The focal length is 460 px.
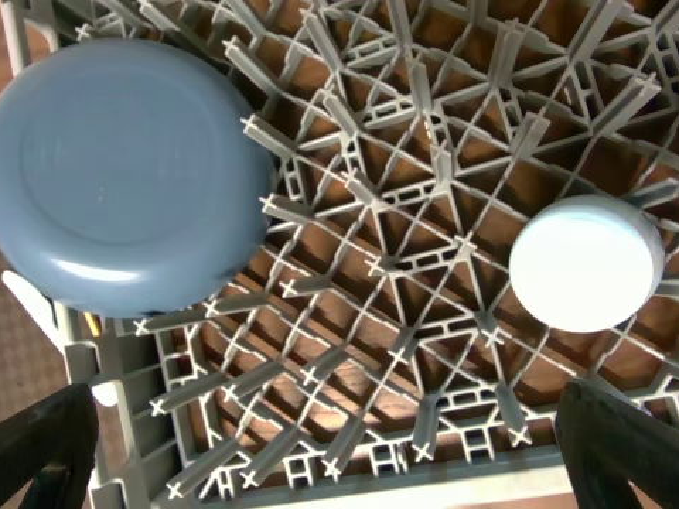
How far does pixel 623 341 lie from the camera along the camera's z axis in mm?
309

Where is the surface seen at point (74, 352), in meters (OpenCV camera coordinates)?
(-0.179, 0.066, 0.304)

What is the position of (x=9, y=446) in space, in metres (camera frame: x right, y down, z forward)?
(-0.051, 0.030, 0.069)

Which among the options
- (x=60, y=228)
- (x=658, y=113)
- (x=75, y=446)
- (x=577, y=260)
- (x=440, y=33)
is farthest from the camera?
(x=440, y=33)

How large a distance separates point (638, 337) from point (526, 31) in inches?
8.56

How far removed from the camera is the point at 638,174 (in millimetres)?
304

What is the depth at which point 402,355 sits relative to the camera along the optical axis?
263 mm

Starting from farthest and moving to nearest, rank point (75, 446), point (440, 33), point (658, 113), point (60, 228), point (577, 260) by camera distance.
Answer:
point (440, 33) → point (658, 113) → point (60, 228) → point (577, 260) → point (75, 446)

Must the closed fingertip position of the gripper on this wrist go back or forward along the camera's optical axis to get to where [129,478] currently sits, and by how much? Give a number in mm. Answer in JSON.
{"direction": "back", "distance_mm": 20}

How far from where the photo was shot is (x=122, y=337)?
0.346 meters

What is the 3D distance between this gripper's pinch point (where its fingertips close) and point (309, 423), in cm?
28.2

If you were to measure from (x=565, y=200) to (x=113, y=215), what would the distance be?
0.259m

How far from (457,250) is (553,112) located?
115 millimetres

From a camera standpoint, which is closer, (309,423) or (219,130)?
(219,130)

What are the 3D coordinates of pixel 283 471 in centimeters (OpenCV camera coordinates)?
(-4.4, 17.0, 35.9)

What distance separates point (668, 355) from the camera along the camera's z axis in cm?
30.0

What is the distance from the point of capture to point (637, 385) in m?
0.308

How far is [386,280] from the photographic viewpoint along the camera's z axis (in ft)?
1.128

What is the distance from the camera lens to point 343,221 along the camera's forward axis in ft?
1.160

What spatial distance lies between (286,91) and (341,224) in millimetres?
118

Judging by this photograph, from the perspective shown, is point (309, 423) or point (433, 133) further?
point (309, 423)

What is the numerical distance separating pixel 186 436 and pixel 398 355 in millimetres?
213

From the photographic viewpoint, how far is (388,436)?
1.108 feet

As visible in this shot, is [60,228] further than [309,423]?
No

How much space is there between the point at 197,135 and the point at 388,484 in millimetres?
274

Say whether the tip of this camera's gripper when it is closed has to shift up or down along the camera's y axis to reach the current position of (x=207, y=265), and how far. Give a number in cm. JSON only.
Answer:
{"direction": "up", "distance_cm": 2.8}

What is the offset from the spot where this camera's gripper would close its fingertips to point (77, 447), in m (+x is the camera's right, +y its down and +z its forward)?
(-0.050, 0.004, -0.005)
